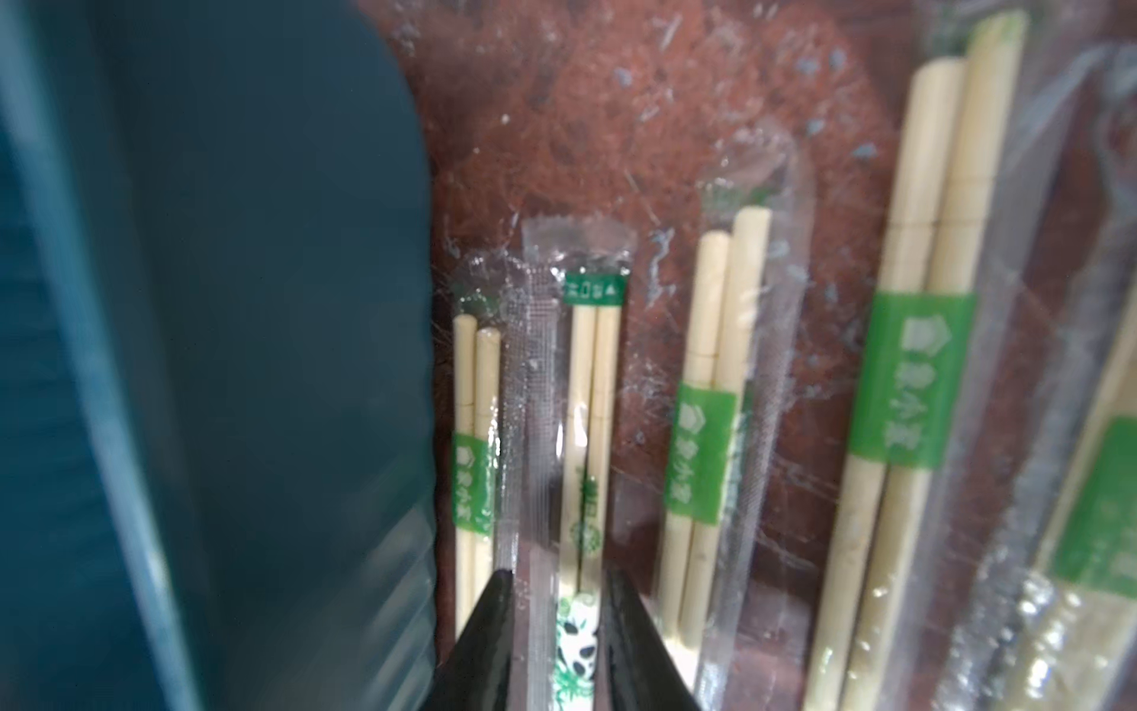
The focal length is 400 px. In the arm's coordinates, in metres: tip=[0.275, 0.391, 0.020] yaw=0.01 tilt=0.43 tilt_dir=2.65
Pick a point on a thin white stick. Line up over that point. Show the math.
Thin white stick: at (1001, 33)
Spot straight below the gripper: (566, 572)
Offset right in the picture ≈ 0.061 m
Offset up in the picture ≈ 0.100 m
Picture right, in the arm's axes = (cos(yaw), sin(yaw)) = (cos(0.01), sin(0.01)) = (1.000, 0.010)
Picture up, in the arm's axes = (-sin(yaw), cos(yaw)) = (-0.010, 1.000)
Move = offset right × picture right + offset up × picture up = 0.061 × (1.000, 0.010) + 0.100 × (-0.010, 1.000) = (0.060, 0.101) m
New position = tip + move = (0.275, 0.391) + (0.060, 0.101) = (0.335, 0.492) m
Length of the move = √(0.060² + 0.101²) = 0.117 m
Lined up to begin with (within 0.02 m)? 0.117 ≥ 0.02, so no
